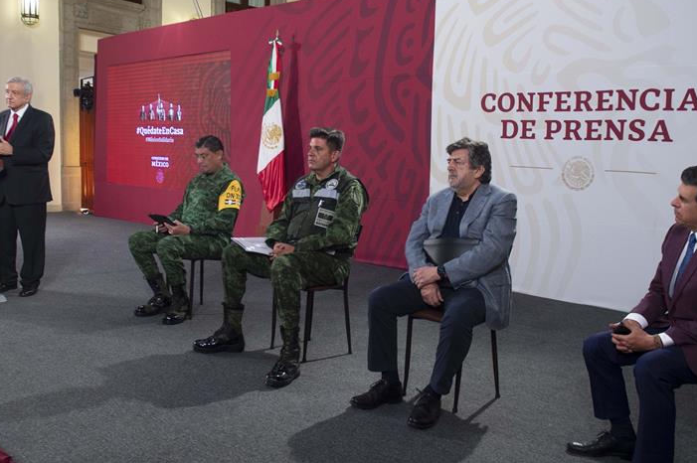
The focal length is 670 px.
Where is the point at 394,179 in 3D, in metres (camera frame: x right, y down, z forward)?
(0.40, -0.46, 5.94)

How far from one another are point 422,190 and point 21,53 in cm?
672

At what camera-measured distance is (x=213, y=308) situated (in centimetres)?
433

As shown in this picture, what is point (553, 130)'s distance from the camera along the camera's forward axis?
487 cm

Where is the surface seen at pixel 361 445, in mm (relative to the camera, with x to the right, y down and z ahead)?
(44, 739, 2345)

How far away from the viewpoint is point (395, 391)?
9.03 ft

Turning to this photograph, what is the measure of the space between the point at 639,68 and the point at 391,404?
305 cm

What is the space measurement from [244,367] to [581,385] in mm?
1539

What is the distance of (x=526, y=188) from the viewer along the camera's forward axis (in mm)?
5027

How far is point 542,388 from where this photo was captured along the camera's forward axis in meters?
3.02

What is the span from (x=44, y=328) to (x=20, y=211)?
1.08 metres

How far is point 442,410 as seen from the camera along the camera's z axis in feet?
8.94

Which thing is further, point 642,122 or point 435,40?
point 435,40

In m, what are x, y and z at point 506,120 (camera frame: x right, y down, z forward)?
(1.19, -0.84, 5.10)

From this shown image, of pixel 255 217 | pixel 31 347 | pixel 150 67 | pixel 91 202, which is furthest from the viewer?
pixel 91 202

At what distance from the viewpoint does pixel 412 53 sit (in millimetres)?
5714

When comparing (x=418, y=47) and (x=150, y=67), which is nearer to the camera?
(x=418, y=47)

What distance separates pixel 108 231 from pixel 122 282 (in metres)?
3.14

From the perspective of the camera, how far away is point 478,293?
2686mm

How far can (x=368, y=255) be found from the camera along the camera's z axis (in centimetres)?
619

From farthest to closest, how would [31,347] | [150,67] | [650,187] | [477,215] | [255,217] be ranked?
[150,67] > [255,217] > [650,187] > [31,347] > [477,215]

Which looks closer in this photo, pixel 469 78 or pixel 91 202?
pixel 469 78

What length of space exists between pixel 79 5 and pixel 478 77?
704 centimetres
